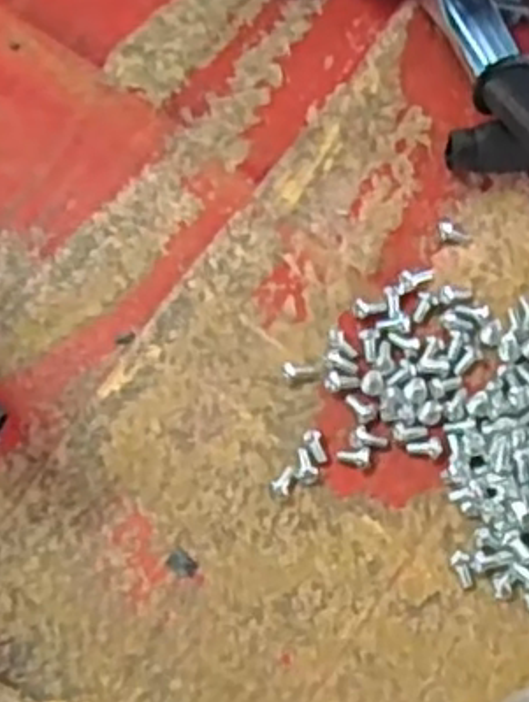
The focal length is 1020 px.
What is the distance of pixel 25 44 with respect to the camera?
39.0cm

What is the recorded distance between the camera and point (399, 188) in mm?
360

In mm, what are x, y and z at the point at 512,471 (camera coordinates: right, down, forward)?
(78, 38, 314)

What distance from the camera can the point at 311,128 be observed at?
14.62 inches

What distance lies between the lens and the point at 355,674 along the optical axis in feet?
0.999

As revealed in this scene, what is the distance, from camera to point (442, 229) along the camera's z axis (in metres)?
0.350

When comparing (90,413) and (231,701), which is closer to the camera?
(231,701)

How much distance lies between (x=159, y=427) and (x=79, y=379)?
3.1cm

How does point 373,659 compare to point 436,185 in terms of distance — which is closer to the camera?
point 373,659

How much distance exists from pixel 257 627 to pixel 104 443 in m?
0.077

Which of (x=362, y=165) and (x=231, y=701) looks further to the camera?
(x=362, y=165)

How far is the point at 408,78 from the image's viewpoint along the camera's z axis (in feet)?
1.237

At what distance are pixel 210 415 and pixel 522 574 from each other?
0.112m

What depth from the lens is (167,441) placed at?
0.334 m

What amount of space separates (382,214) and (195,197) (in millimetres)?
66

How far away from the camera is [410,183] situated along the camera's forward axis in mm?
361

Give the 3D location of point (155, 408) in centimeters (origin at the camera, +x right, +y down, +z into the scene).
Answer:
(-3.5, 1.9, 33.8)

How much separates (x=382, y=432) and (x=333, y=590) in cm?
5.3

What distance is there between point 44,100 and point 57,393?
11.2cm

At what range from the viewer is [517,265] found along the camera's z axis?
1.144 ft

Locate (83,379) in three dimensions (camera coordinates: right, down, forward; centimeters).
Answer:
(-5.9, 1.0, 34.2)
